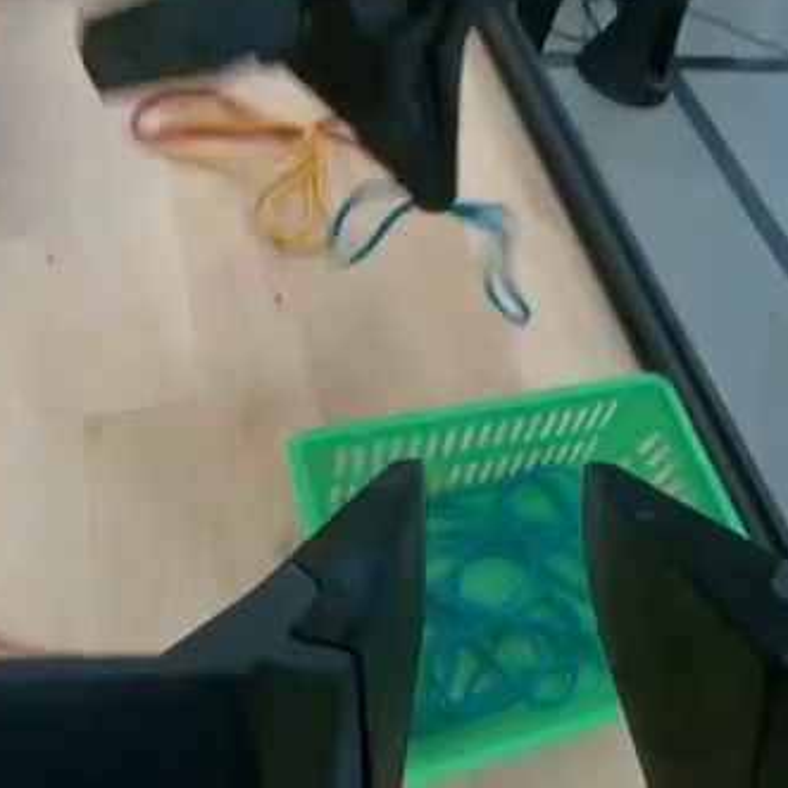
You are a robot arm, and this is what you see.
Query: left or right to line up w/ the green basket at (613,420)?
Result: right
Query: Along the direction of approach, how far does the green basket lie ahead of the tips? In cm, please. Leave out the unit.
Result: 19.2
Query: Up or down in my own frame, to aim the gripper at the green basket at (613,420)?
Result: down
